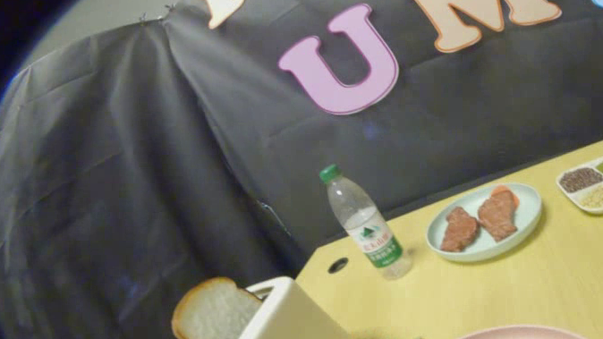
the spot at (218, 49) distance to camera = 37 inches.
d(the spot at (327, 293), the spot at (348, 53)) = 27 inches.
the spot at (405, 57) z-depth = 26 inches.
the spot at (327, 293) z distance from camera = 21 inches.
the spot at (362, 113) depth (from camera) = 30 inches.
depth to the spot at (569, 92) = 18 inches.
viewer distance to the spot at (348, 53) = 29 inches.
